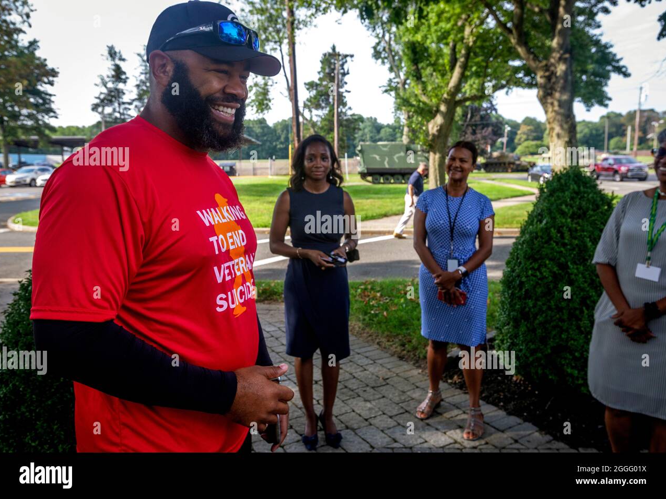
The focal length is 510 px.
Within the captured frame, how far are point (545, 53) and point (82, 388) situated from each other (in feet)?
58.7

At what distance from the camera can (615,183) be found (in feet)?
120

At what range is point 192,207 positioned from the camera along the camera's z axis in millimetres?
1520

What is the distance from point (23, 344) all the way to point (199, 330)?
3.94 ft

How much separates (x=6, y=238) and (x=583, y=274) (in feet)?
54.5

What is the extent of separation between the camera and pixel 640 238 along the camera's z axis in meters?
2.87

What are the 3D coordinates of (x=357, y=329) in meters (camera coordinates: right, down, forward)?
(0.31, 1.02, 6.55)

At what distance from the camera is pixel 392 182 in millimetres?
45847

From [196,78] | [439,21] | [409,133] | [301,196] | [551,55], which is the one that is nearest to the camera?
[196,78]

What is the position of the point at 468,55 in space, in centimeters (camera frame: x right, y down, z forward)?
(448, -643, 1696)

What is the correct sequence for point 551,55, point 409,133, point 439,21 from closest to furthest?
1. point 551,55
2. point 439,21
3. point 409,133

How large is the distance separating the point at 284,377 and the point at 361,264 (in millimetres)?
6592

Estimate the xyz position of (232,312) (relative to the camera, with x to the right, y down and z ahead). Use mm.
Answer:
(-323, 205, 1650)

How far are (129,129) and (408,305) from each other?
19.5 ft

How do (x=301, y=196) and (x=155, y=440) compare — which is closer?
(x=155, y=440)

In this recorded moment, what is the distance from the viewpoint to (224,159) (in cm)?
7462

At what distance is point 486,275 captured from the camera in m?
4.07

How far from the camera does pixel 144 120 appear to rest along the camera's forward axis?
1.60m

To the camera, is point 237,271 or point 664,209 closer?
point 237,271

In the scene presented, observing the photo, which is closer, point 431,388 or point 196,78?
point 196,78

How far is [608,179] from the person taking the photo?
4017 centimetres

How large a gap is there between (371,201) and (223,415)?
22.2 metres

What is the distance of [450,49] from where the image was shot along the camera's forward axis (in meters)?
18.5
